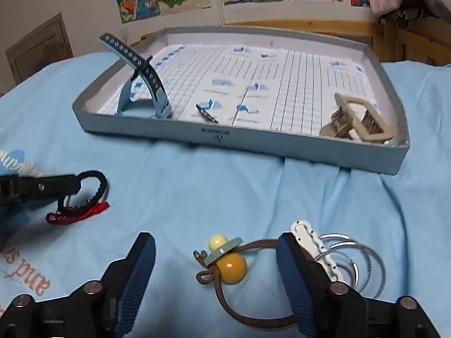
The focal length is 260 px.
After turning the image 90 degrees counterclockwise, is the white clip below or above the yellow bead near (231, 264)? Above
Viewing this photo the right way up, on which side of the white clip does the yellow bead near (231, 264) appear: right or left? Left
